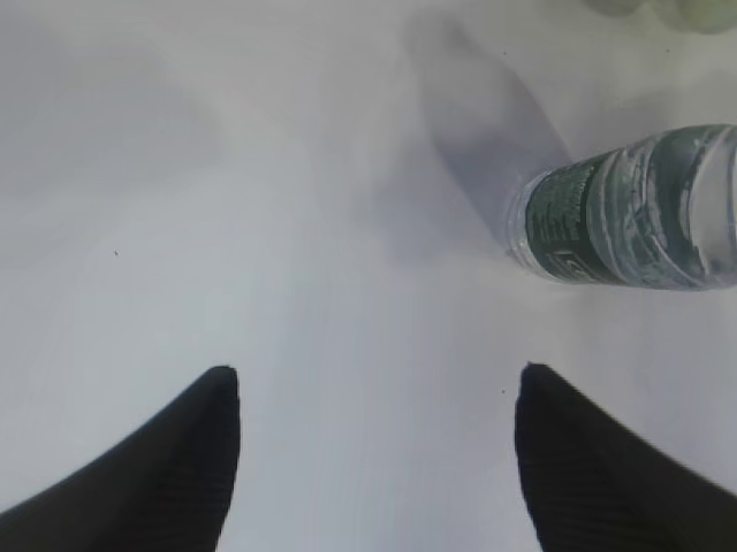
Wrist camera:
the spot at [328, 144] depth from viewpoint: 28 centimeters
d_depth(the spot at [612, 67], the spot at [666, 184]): 12 centimeters
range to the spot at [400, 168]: 28 centimeters
